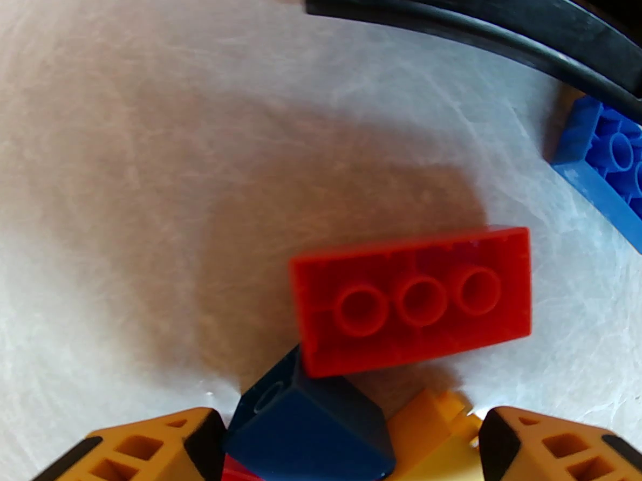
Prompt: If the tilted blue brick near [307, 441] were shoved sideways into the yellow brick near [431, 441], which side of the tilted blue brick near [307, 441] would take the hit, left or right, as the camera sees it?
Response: Right.

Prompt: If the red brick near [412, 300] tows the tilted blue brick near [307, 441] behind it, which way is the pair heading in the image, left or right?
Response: Right.

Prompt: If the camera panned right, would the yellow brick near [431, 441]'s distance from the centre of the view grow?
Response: No.

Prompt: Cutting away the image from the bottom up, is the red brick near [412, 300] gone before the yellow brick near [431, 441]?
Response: No.

